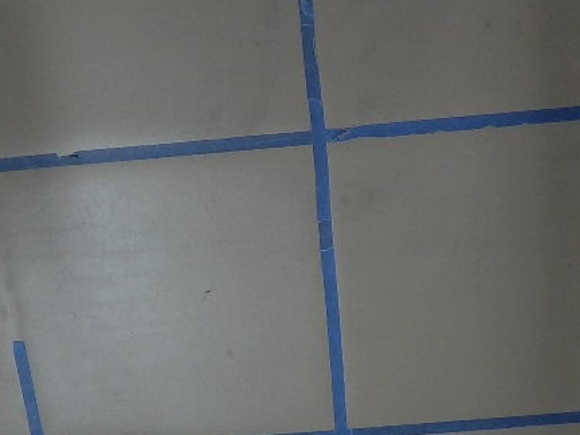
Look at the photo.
Query: From this vantage point, how far off is the spot at pixel (34, 187) (inches)? Tell me briefly.
Result: Looks like 18.4 inches.
Query: Please report the distance between the lens and the spot at pixel (267, 208). In inches, please. Tell me briefly.
Result: 18.3 inches.
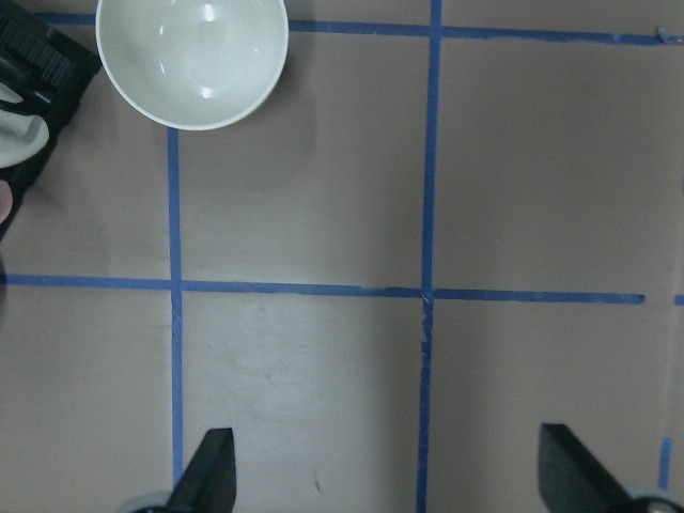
Query: From this vantage point, how far off is the spot at pixel (646, 136) (inches)? Tell me briefly.
Result: Looks like 18.2 inches.
Query: Please report the distance between the lens and the spot at pixel (281, 61). In inches, please. Tell me briefly.
Result: 15.8 inches.
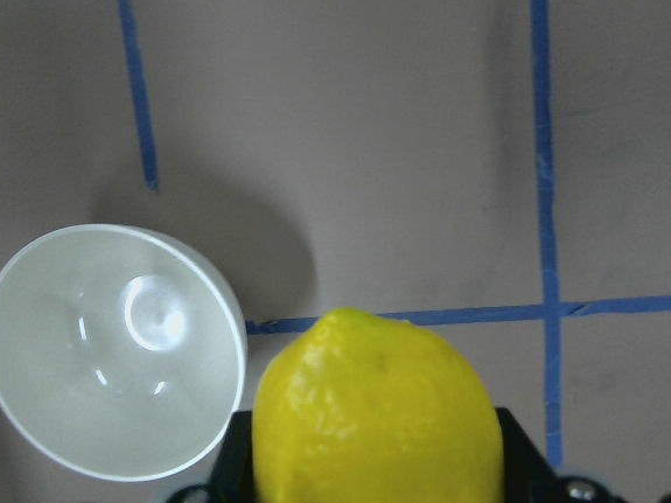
Query: From this vantage point, how far off is the spot at pixel (574, 239) (inches)? Tell me briefly.
Result: Looks like 13.1 inches.
Query: Please report the distance between the lens and the spot at pixel (219, 41). In inches, please. Tell me briefly.
Result: 12.8 inches.
